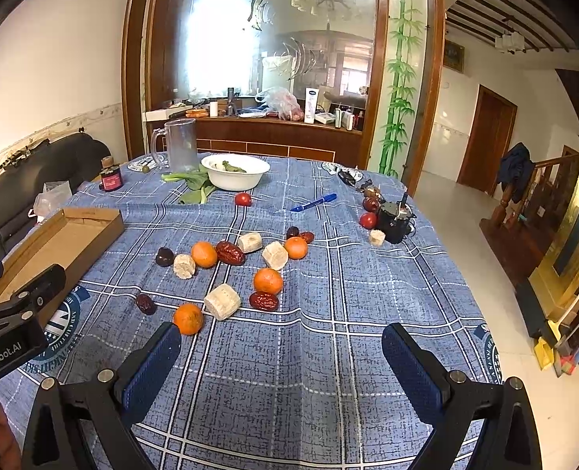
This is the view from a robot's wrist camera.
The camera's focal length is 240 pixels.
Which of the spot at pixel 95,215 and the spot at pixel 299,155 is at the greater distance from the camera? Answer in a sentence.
I'd go with the spot at pixel 299,155.

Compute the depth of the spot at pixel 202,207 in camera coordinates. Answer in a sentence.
The camera is 41.8 cm from the spot at pixel 202,207.

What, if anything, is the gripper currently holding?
Nothing.

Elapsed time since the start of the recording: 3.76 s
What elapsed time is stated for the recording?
3.76 s

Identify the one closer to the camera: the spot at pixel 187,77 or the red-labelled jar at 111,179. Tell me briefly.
Going with the red-labelled jar at 111,179.

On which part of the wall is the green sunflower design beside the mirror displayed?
The green design beside the mirror depicts bamboo rather than a sunflower, and it is on the pale vertical panel to the mirror's right.

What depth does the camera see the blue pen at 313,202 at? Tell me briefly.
About 48.3 cm.

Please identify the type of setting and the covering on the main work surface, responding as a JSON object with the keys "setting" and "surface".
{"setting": "indoor room", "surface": "table covered with a patterned cloth"}

